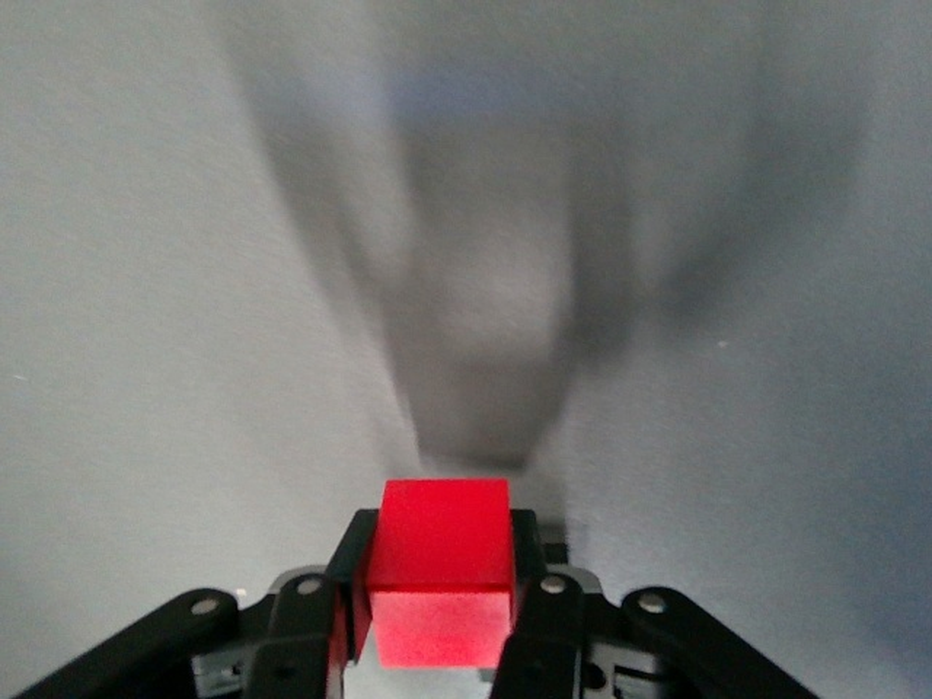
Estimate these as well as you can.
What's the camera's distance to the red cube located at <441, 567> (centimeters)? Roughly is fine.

13 cm.

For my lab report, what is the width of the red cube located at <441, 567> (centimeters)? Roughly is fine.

3 cm.

